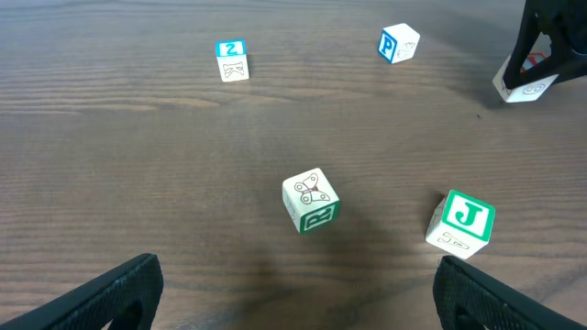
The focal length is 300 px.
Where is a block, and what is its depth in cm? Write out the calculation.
Location: (310, 198)
Opposite edges: (299, 174), (321, 225)
Size in pixels = √((321 − 299)² + (225 − 174)²) = 56 px
Real size ≈ 3.9 cm
Distance = focal length × real size ÷ size in pixels = 300 × 3.9 ÷ 56 = 20.9 cm
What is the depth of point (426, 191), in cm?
23.9
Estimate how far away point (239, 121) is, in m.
0.285
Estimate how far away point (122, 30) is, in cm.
38.4
